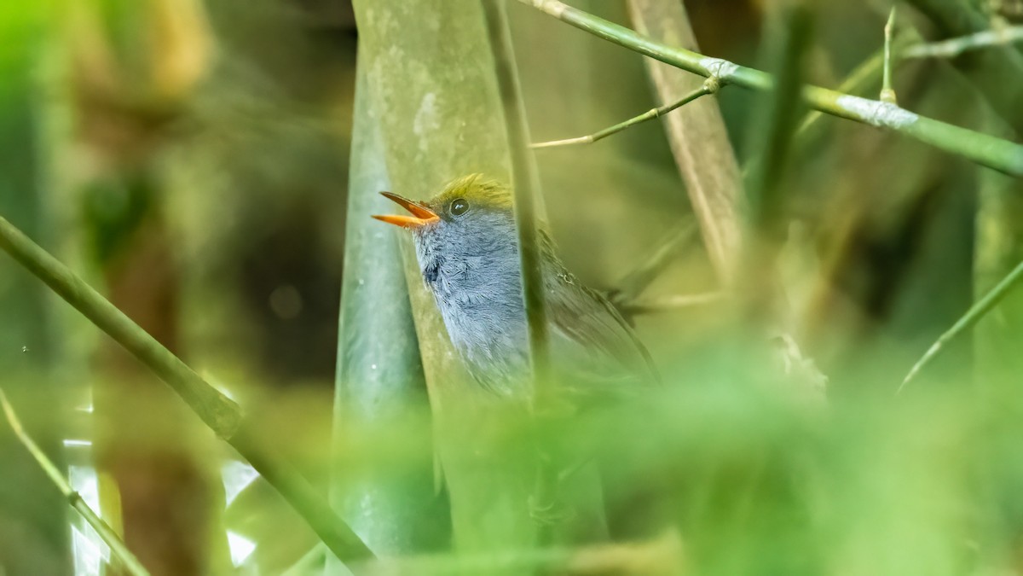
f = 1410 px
Say the depth of the bamboo stem at (634, 120). Measure in centimetres.

32.0

How far off is the bamboo stem at (634, 120) from point (637, 171)? Measure in centimetres.

15.8

distance from camera to point (912, 419)? Measure in centimetres.

19.7

What's the distance between point (673, 259) and point (912, 419)? Measure in centimetres.

25.0

how much farther is point (673, 259) compared to point (401, 116)
Measure in centimetres.

9.5

Could you estimate how far point (637, 171) is from the camera? Measure in centimetres.

47.8

